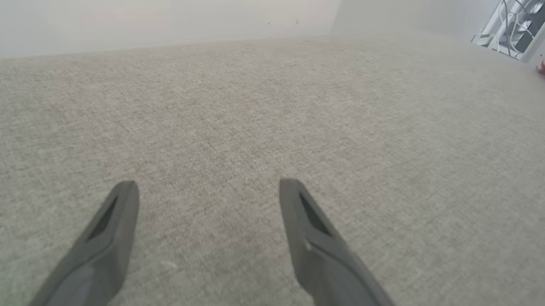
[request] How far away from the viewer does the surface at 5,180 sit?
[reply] Maybe 5.0 inches.
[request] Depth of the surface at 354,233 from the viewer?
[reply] About 6.5 inches from the camera.
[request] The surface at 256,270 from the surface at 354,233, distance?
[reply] That's roughly 2.1 inches.
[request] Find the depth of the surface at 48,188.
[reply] Around 5.2 inches.
